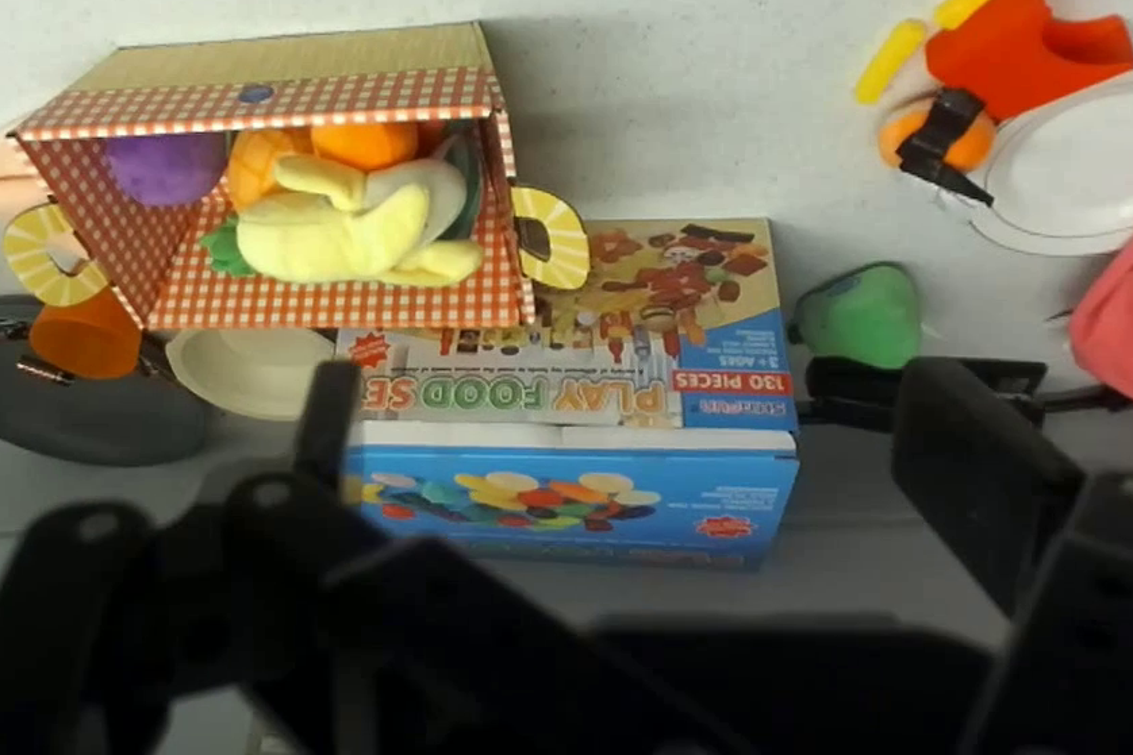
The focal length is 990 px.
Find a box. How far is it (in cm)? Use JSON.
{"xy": [399, 74], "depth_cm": 51.1}
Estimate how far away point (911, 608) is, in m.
0.726
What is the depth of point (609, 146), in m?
0.622
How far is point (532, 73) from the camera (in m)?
0.582
